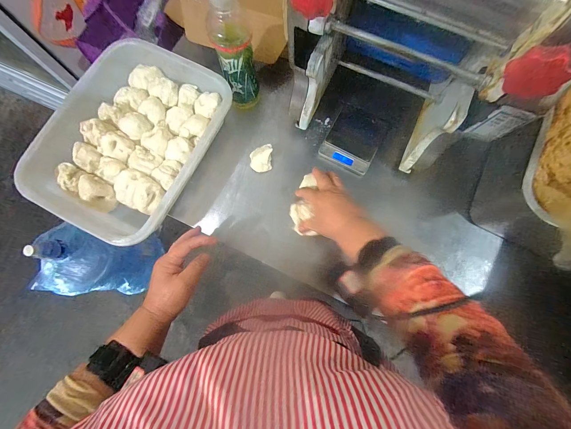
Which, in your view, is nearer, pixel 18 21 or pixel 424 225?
pixel 424 225

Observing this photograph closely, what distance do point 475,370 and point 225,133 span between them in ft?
1.755

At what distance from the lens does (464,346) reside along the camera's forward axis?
228 mm

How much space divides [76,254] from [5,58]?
1.016 meters

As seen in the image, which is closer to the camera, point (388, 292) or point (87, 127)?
point (388, 292)

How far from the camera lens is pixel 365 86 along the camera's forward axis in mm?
516

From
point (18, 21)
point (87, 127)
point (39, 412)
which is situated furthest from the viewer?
point (18, 21)

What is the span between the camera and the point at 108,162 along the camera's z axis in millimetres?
471

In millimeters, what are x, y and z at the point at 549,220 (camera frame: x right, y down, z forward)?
(357, 8, 346)

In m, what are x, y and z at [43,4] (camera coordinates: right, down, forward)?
(-0.713, -0.619, 0.754)

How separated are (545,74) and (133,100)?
1.945 ft

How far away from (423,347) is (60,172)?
61.5cm

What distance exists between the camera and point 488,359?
8.34 inches

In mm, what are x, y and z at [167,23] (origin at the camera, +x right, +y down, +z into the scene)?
(-278, -448, 602)

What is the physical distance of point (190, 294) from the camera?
0.365m

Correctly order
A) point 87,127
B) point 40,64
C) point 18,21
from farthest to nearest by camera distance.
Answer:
point 40,64 > point 18,21 > point 87,127

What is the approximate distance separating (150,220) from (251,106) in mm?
315

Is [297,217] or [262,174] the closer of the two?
[297,217]

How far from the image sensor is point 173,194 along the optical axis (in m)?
0.426

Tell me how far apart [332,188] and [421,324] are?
0.777ft

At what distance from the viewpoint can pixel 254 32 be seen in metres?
0.503

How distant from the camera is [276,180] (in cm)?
51.6

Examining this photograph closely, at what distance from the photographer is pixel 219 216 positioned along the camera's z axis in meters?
0.503
